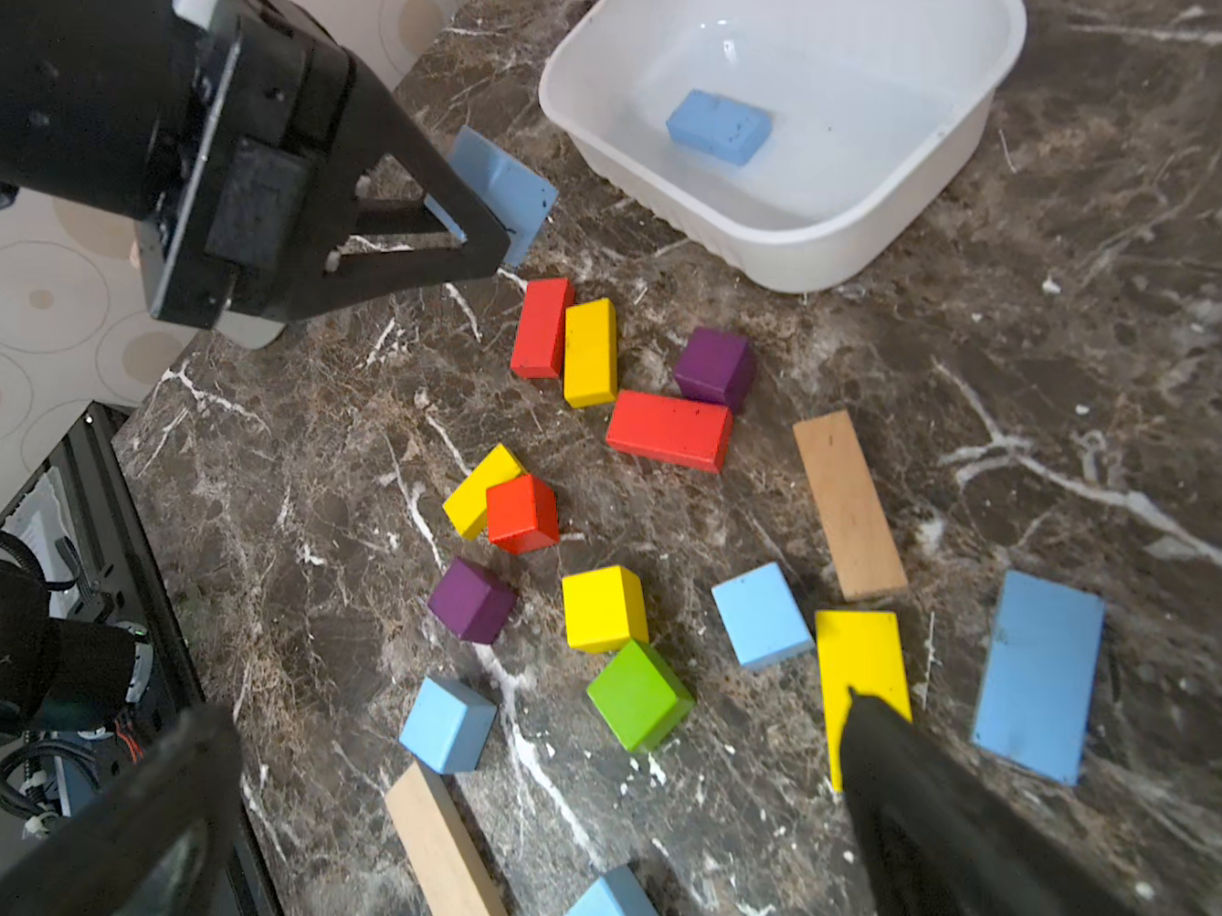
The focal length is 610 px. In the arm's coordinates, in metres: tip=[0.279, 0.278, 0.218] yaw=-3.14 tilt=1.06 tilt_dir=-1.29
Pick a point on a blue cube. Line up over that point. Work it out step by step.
Blue cube: at (757, 605)
Going straight down, the gripper lands at: (760, 758)
Error right in the image ≈ 0.013 m
Error up in the image ≈ 0.050 m
Image right, in the arm's axes = (cos(yaw), sin(yaw)) = (cos(-3.14), sin(-3.14)) = (-1.000, -0.002)
Image up, in the arm's axes = (-sin(yaw), cos(yaw)) = (0.002, -1.000)
Move = error right · image right + error up · image up = 0.013 · (-1.000, -0.002) + 0.050 · (0.002, -1.000) = (-0.013, -0.050) m
Goal = tip + move = (0.279, 0.278) + (-0.013, -0.050) = (0.266, 0.228) m
Distance to move = √((-0.013)² + (-0.050)²) = 0.052 m
Lined up to begin with (within 0.02 m)? 0.052 ≥ 0.02, so no
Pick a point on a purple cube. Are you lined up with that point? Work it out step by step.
Purple cube: at (471, 602)
Going straight down, the gripper lands at: (760, 758)
Error right in the image ≈ -0.126 m
Error up in the image ≈ 0.063 m
Image right, in the arm's axes = (cos(yaw), sin(yaw)) = (cos(-3.14), sin(-3.14)) = (-1.000, -0.002)
Image up, in the arm's axes = (-sin(yaw), cos(yaw)) = (0.002, -1.000)
Move = error right · image right + error up · image up = -0.126 · (-1.000, -0.002) + 0.063 · (0.002, -1.000) = (0.126, -0.063) m
Goal = tip + move = (0.279, 0.278) + (0.126, -0.063) = (0.405, 0.215) m
Distance to move = √(0.126² + (-0.063)²) = 0.141 m
Lined up (within 0.02 m)? 0.141 ≥ 0.02, so no
